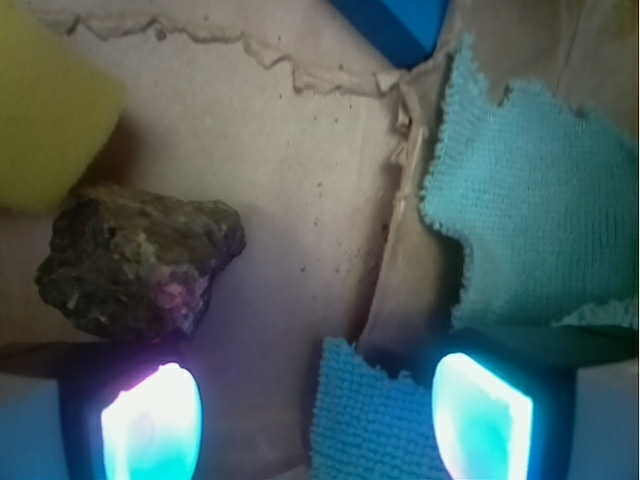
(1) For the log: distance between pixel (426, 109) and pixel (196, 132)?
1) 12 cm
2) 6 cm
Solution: 2
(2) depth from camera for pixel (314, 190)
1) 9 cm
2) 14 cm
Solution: 1
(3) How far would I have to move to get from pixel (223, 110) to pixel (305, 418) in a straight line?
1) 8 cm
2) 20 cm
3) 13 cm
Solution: 1
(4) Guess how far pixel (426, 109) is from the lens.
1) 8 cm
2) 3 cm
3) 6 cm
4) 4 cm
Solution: 1
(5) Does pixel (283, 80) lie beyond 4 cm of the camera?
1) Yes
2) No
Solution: 1
